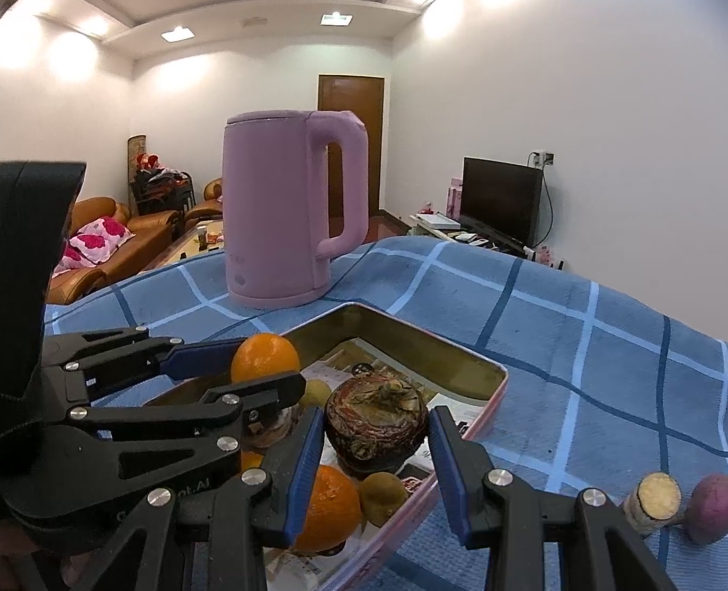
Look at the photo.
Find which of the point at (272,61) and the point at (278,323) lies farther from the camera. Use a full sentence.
Comparing how far the point at (272,61) and the point at (278,323) are from the camera, the farther is the point at (272,61).
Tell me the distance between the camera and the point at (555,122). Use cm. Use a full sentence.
The estimated depth of the point at (555,122) from the camera is 137.1 cm.
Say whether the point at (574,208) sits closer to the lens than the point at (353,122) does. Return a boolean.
false
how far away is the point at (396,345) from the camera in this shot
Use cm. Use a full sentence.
The point at (396,345) has a depth from the camera of 26.6 cm.
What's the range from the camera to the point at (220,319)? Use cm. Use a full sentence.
The point at (220,319) sits 33.8 cm from the camera.
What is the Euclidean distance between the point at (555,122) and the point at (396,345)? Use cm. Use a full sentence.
The distance of the point at (555,122) from the point at (396,345) is about 180.4 cm.
